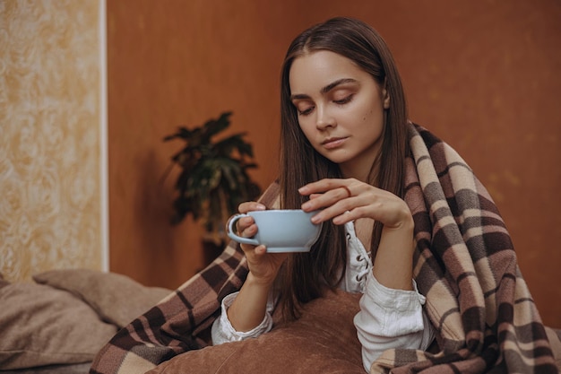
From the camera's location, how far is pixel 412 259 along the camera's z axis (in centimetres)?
111

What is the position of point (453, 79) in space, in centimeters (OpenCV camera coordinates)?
(134, -83, 470)

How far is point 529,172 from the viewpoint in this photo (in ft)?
14.6

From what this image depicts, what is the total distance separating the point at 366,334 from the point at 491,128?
3788 millimetres

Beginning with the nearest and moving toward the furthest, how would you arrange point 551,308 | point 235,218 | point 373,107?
point 235,218 < point 373,107 < point 551,308

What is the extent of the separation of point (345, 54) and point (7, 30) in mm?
1568

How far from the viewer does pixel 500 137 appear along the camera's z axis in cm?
452

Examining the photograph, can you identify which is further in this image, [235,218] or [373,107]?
[373,107]

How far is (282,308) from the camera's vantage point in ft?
4.47

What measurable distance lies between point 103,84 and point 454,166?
2343mm

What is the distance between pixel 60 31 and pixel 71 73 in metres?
0.20

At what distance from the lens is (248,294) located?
4.16ft

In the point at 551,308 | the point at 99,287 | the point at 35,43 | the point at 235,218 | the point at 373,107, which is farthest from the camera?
the point at 551,308

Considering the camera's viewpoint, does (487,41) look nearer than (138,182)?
No

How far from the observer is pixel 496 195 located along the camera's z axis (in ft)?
14.9

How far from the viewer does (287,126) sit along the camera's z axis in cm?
143

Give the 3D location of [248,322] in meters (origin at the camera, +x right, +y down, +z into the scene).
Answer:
(-0.07, 0.29, 1.29)

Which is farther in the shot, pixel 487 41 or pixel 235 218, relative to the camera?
pixel 487 41

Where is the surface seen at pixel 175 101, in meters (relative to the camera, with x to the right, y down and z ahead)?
(-0.69, -0.55, 3.96)

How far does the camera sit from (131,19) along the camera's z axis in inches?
138

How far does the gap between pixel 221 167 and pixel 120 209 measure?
614 millimetres

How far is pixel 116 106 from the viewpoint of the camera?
3.34m

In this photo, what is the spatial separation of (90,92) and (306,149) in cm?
195
